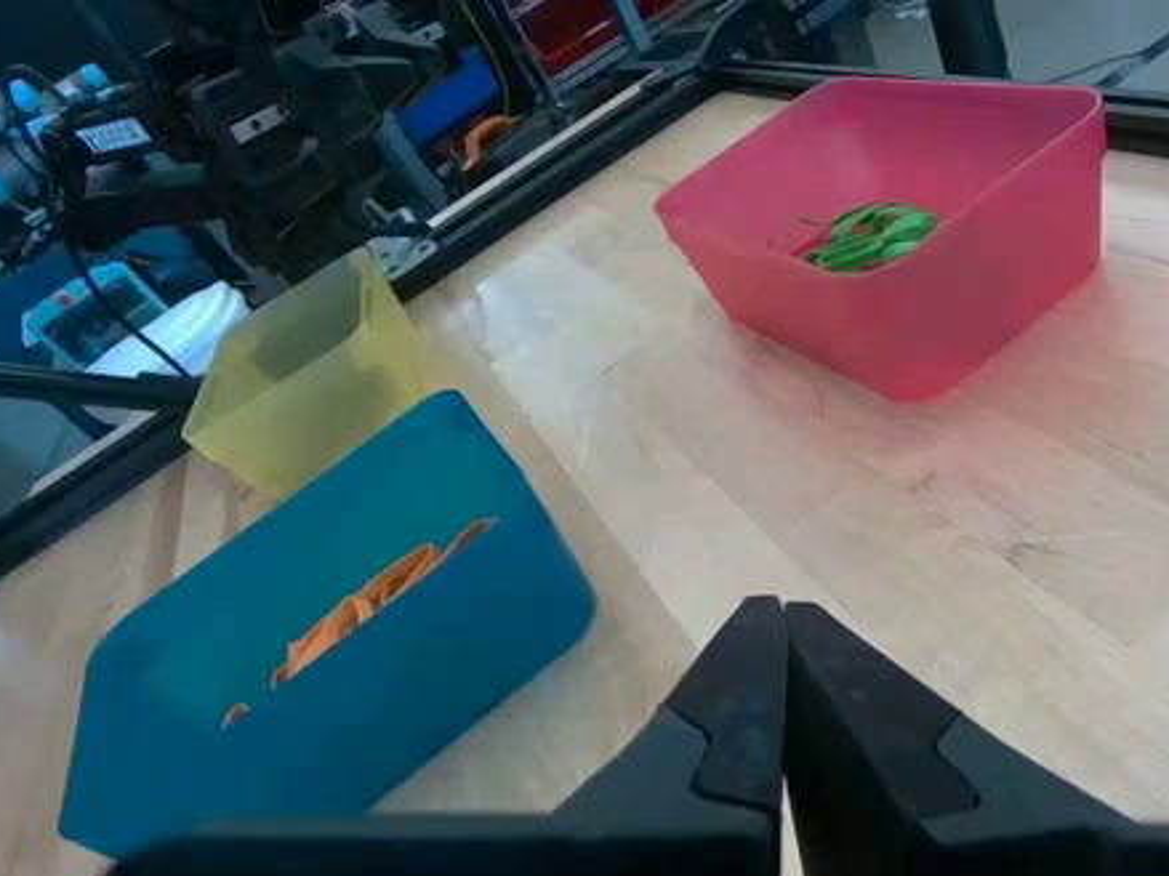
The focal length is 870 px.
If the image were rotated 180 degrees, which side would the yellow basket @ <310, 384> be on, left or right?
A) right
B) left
A
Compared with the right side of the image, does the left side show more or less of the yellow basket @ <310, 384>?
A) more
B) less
A
